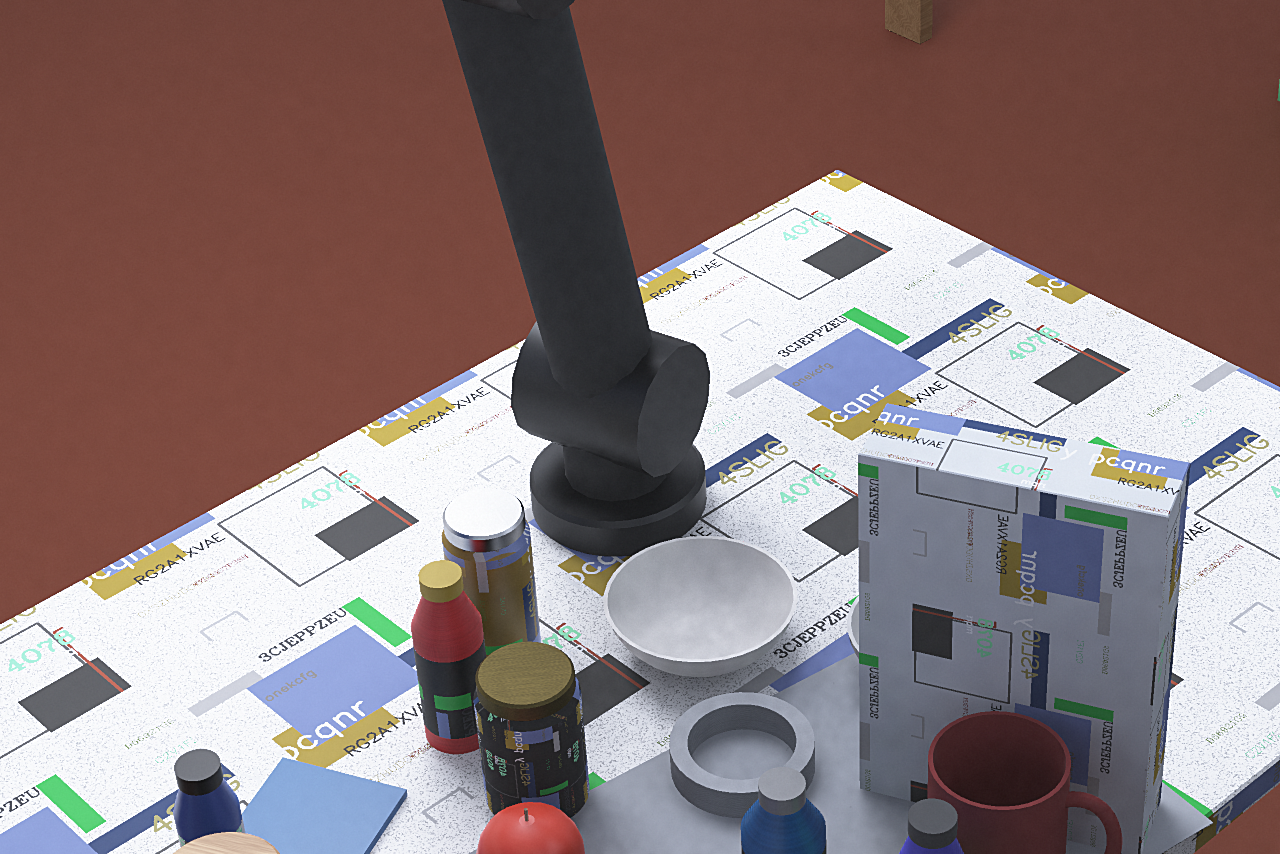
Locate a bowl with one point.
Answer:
(700, 604)

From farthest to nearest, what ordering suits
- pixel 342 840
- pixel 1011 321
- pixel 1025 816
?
pixel 1011 321
pixel 342 840
pixel 1025 816

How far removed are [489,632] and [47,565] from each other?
5.958 ft

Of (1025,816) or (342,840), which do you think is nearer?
(1025,816)

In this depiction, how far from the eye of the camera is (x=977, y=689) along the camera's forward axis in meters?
1.727

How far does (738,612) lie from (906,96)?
103.92 inches

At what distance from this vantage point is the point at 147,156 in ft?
14.651

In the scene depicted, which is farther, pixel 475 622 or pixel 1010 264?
pixel 1010 264

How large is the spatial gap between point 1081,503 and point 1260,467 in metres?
0.535

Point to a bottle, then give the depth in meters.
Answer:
(447, 657), 1.821 meters

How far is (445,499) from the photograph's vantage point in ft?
6.935

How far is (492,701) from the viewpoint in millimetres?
1748

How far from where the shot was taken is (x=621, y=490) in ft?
6.688

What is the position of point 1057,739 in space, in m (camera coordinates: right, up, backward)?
(0.268, -0.201, -1.693)

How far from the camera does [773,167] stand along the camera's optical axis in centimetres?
432.8

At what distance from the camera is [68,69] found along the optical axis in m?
4.730

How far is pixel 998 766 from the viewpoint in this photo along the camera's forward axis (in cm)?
174.2

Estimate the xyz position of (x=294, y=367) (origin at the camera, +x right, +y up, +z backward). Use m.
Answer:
(-0.516, 0.089, -3.939)

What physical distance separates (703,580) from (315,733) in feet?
1.029
